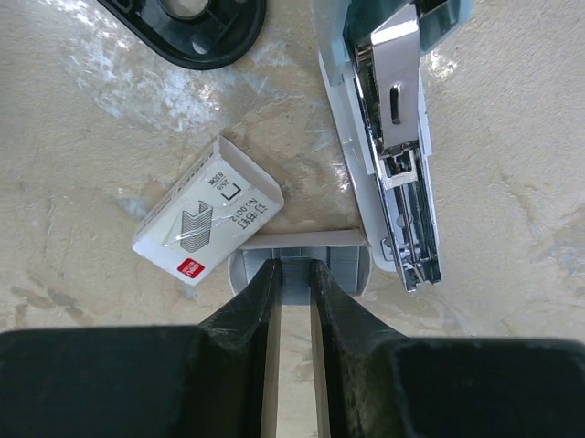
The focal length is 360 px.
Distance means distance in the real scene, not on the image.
1. Distance from pixel (x=443, y=423) to pixel (x=411, y=23)? Tell me briefly.
It comes to 7.7 cm.
2. Distance from pixel (x=101, y=250) to pixel (x=497, y=328)? Tell me briefly.
It comes to 21.5 cm.
3. Distance from pixel (x=512, y=49) to pixel (x=180, y=323)? Tell me briefly.
It comes to 18.7 cm.
4. Is pixel (x=512, y=49) or pixel (x=101, y=250) the nearer one? Tell me briefly.
That's pixel (x=512, y=49).
5. the depth at pixel (x=551, y=192)? Tell me briefly.
It's roughly 15.8 cm from the lens.
6. 7 cm — is pixel (x=443, y=423) closer than that to the camera?
Yes
7. If I'm looking through this camera, how far away is pixel (x=497, y=328)? Tell me briefly.
About 20.7 cm.
8. Give me the range from the camera to pixel (x=180, y=323). Tell me briefly.
Looks like 18.6 cm.
